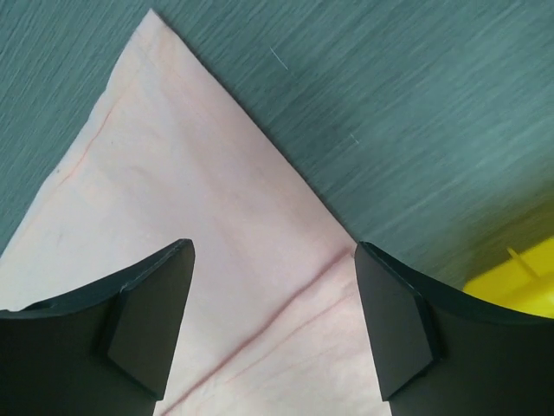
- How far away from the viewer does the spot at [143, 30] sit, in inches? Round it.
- around 9 in
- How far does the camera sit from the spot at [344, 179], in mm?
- around 211 mm
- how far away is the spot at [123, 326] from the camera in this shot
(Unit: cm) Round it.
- around 8 cm
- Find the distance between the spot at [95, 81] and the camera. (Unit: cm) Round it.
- around 24 cm
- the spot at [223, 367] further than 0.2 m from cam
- yes
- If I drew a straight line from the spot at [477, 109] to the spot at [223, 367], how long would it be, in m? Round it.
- around 0.26 m
